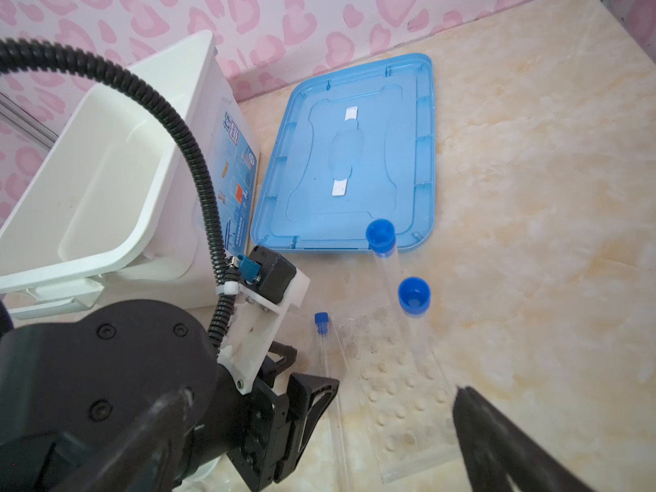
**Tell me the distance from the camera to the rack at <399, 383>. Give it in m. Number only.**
0.264

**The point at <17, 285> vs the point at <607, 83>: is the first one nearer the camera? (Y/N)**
Y

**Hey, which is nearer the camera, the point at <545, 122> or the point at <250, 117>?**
point at <545, 122>

